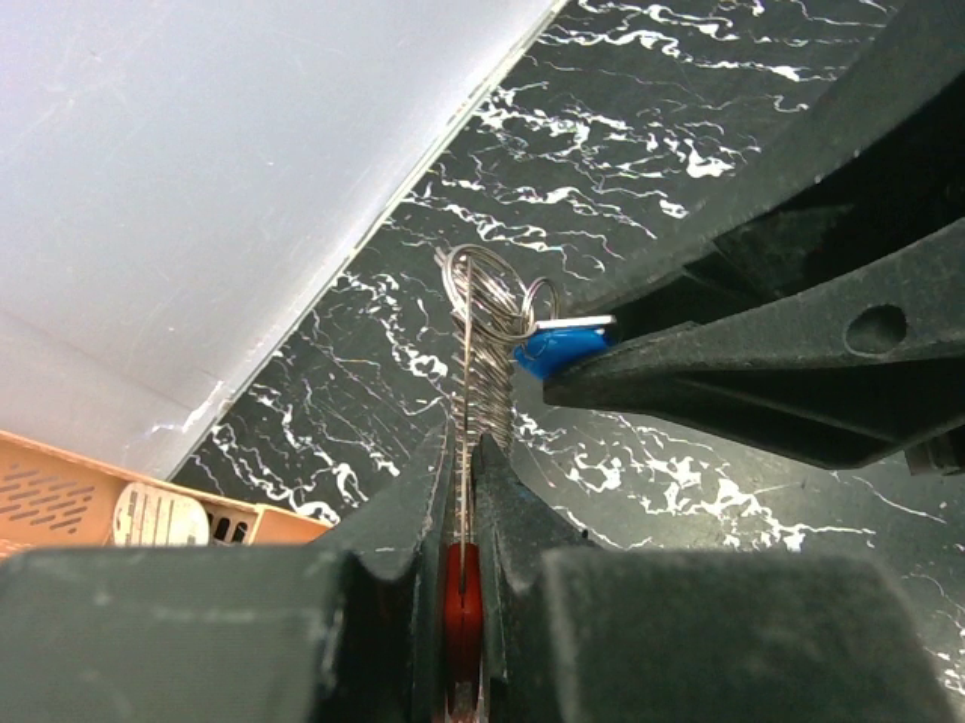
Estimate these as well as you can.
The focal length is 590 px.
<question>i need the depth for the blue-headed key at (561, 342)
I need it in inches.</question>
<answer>The blue-headed key at (561, 342) appears at a camera distance of 5.6 in.</answer>
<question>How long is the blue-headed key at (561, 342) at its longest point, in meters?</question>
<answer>A ruler laid along the blue-headed key at (561, 342) would read about 0.025 m.</answer>
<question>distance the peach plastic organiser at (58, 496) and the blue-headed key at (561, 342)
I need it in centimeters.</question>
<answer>Between the peach plastic organiser at (58, 496) and the blue-headed key at (561, 342), the distance is 60.6 cm.</answer>
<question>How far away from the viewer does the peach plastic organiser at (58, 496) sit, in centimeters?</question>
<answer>The peach plastic organiser at (58, 496) sits 56.0 cm from the camera.</answer>
